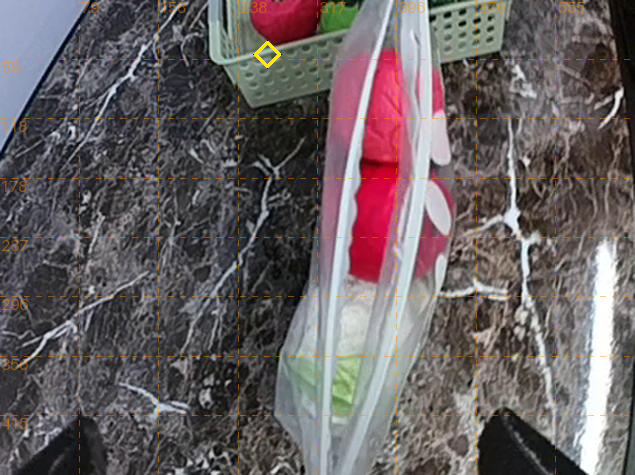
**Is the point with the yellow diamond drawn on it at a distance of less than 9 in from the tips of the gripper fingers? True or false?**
False.

